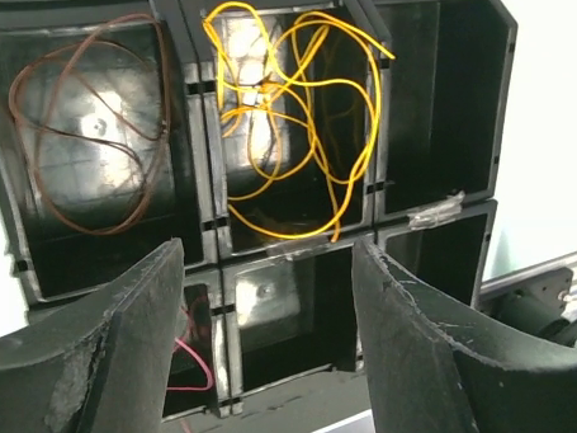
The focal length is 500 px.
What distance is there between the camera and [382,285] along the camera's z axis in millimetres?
111

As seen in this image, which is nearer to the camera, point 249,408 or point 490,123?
point 490,123

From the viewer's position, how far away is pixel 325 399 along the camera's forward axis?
0.550 m

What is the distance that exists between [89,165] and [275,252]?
147mm

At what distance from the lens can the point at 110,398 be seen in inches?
3.35

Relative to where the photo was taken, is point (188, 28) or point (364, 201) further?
point (364, 201)

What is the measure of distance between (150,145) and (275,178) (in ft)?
0.333

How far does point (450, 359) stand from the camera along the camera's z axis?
71 mm

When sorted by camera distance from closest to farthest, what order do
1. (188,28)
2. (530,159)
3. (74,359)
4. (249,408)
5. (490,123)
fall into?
(74,359), (188,28), (490,123), (249,408), (530,159)

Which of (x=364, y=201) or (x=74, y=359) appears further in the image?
(x=364, y=201)

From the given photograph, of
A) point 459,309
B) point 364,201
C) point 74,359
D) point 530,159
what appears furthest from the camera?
point 530,159

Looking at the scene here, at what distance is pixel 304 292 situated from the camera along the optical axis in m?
0.479

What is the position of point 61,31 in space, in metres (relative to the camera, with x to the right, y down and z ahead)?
(-0.129, -0.106, 0.271)

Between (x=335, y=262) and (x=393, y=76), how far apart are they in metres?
0.167

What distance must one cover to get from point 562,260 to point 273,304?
0.402 meters

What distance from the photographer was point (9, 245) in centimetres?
27.8

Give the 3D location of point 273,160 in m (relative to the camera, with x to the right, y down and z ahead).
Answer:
(-0.013, -0.046, 0.406)

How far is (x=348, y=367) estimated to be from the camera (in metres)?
0.450

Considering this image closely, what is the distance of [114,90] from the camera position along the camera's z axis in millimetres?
336

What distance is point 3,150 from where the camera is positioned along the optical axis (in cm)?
26.1

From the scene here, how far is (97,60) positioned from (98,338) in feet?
0.953

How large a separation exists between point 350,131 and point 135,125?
0.515 ft

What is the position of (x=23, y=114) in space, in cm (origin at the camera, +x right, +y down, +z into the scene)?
(-17.5, -6.7, 31.6)
